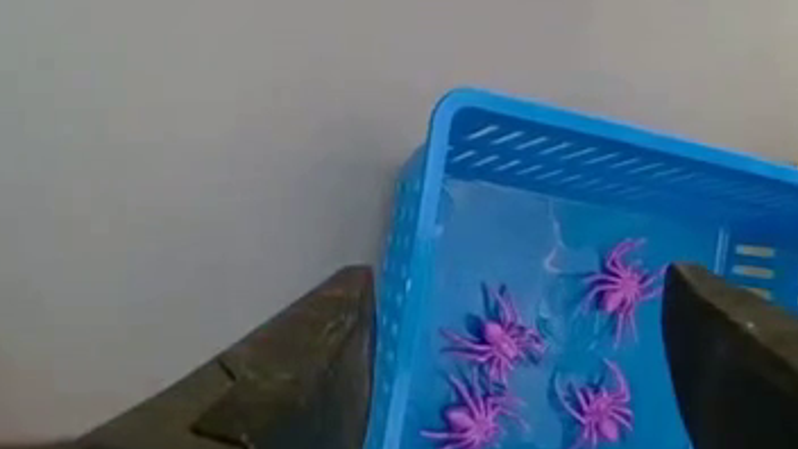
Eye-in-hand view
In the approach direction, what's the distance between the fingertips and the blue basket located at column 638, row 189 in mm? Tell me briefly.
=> Roughly 110 mm.
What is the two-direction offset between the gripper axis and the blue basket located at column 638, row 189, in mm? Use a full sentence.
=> Move the gripper 46 mm to the right and 22 mm down.
